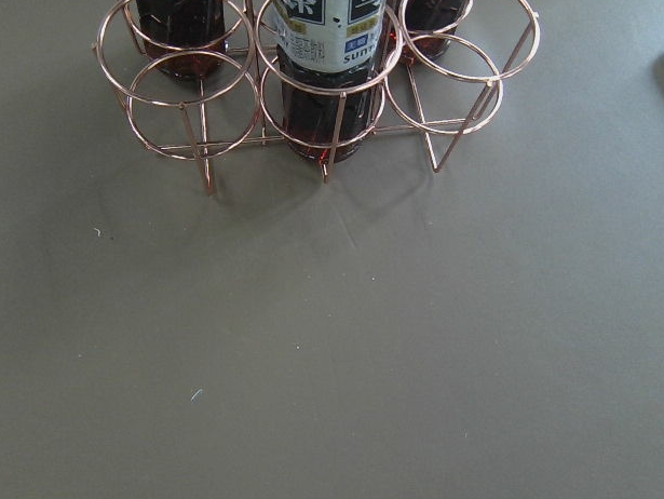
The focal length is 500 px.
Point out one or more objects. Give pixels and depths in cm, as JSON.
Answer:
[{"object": "bottle rack", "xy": [338, 92], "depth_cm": 28.5}]

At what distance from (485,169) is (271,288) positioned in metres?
0.199

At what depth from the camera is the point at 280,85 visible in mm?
413

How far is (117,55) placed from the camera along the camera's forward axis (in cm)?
40.9

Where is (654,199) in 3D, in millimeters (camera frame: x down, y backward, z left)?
(-42, -418, -268)

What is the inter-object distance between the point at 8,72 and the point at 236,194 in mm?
209

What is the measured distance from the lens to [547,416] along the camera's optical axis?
350 millimetres

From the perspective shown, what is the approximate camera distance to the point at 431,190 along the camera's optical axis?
0.399 meters

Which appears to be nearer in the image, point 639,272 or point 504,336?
point 504,336

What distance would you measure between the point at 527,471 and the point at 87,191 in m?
0.366

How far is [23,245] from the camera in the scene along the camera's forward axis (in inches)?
13.79

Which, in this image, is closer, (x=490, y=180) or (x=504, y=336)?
(x=504, y=336)

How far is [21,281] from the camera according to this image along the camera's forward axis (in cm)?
34.2

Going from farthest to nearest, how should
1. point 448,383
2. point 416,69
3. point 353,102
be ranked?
point 416,69 > point 448,383 > point 353,102

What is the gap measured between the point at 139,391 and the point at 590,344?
320mm

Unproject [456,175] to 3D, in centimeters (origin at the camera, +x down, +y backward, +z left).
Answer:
(-6.0, -40.5, -10.0)

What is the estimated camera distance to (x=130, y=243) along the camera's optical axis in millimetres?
359

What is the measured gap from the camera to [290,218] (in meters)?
0.378
